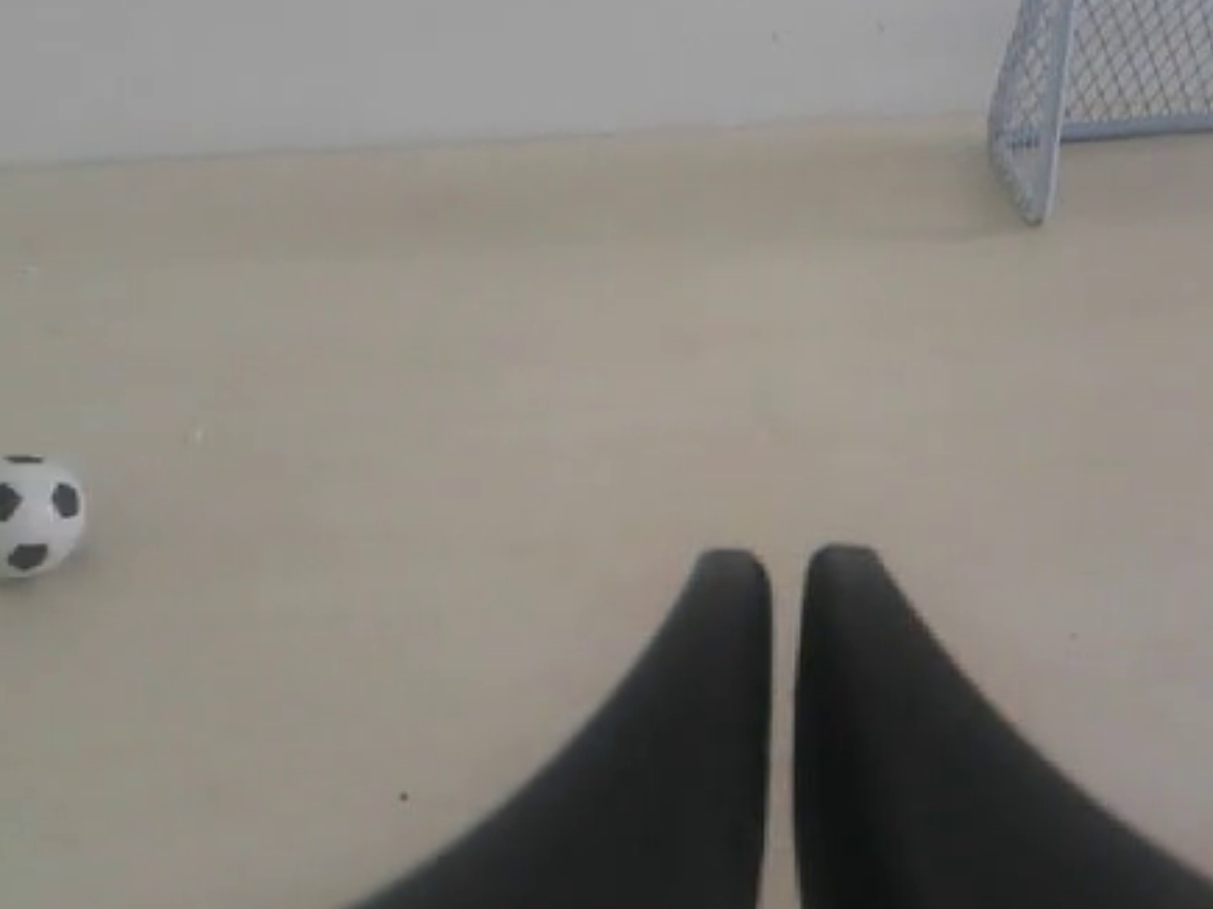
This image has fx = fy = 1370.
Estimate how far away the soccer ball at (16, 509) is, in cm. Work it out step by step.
Physical size ≈ 3.7 cm
Edge pixels: (16, 455), (16, 578)
Size in the image = 578 − 455 = 123 px
Depth = focal length × physical size ÷ size in the image = 1370 × 3.7 ÷ 123 = 41.2 cm
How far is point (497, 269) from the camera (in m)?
0.57
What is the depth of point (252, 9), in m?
0.63
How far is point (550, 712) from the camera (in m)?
0.36
